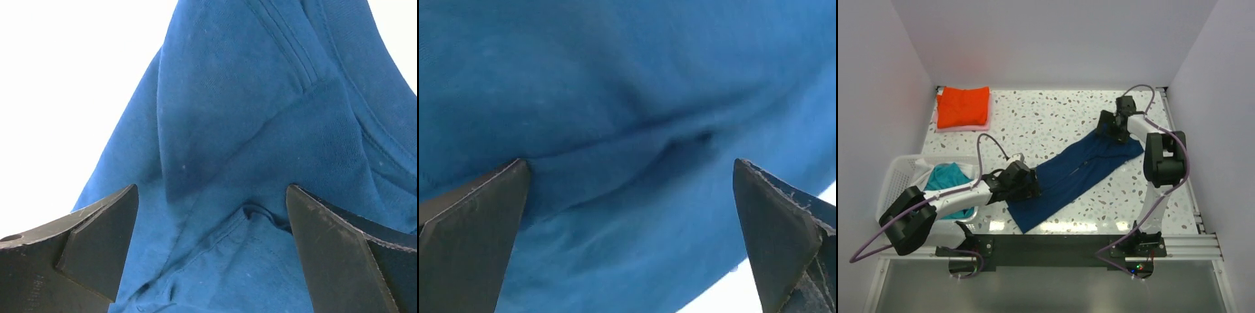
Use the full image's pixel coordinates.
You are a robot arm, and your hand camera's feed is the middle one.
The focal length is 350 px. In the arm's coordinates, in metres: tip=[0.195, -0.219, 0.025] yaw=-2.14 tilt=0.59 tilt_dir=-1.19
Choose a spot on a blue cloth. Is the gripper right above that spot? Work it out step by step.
Blue cloth: pixel (651, 69)
Where the gripper would land: (622, 157)
Gap right in the picture ≈ 0.013 m
Gap up in the picture ≈ 0.038 m
Picture right, in the arm's axes = (cos(yaw), sin(yaw)) = (cos(-2.14), sin(-2.14)) = (-0.539, -0.842)
Picture up, in the arm's axes = (-sin(yaw), cos(yaw)) = (0.842, -0.539)
Move = gap right × picture right + gap up × picture up = 0.013 × (-0.539, -0.842) + 0.038 × (0.842, -0.539) = (0.025, -0.031) m
New position = tip + move = (0.195, -0.219) + (0.025, -0.031) = (0.220, -0.250) m
Length of the move = √(0.025² + (-0.031)²) = 0.040 m
Lined up (within 0.02 m)? 0.040 ≥ 0.02, so no
